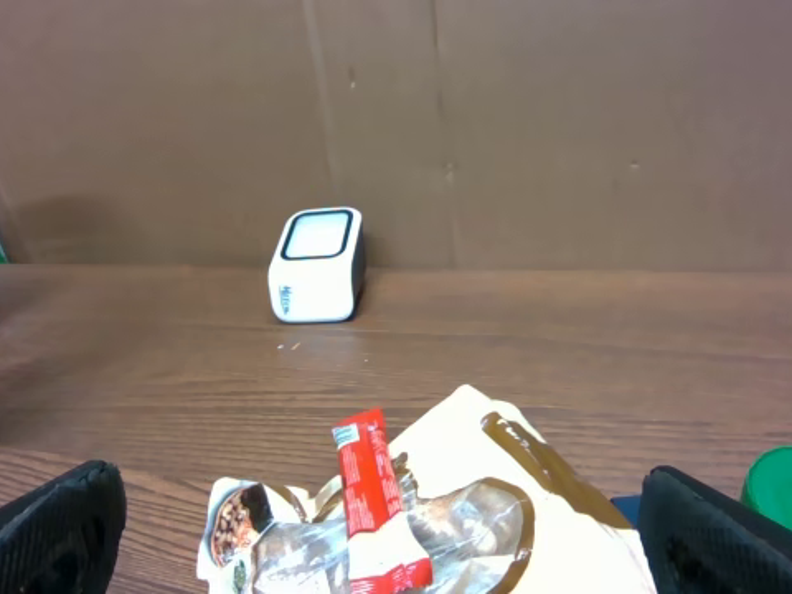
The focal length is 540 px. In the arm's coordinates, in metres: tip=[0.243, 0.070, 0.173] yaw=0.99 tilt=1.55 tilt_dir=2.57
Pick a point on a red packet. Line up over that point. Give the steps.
Red packet: at (377, 505)
Where the gripper would land: below the image
Error right in the image ≈ -0.020 m
Error up in the image ≈ 0.109 m
Image right, in the arm's axes = (cos(yaw), sin(yaw)) = (cos(0.99), sin(0.99)) = (0.549, 0.836)
Image up, in the arm's axes = (-sin(yaw), cos(yaw)) = (-0.836, 0.549)
Move = error right × image right + error up × image up = -0.020 × (0.549, 0.836) + 0.109 × (-0.836, 0.549) = (-0.102, 0.043) m
Goal = tip + move = (0.243, 0.070) + (-0.102, 0.043) = (0.141, 0.113) m
Length of the move = √((-0.102)² + 0.043²) = 0.111 m
Lined up to begin with (within 0.02 m)? 0.111 ≥ 0.02, so no
